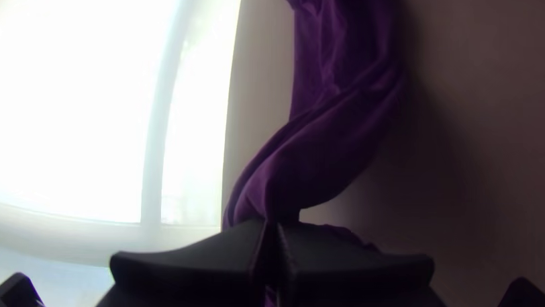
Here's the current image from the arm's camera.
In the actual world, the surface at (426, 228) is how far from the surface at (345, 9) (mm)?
roughly 229 mm
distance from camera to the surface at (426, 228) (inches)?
About 5.9 in.
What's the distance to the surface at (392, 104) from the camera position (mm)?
177 mm, roughly.
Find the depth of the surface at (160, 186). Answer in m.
It's roughly 0.590 m from the lens.
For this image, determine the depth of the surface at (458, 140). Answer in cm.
Depth: 13.5 cm.
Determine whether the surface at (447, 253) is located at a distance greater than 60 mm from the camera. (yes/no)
yes
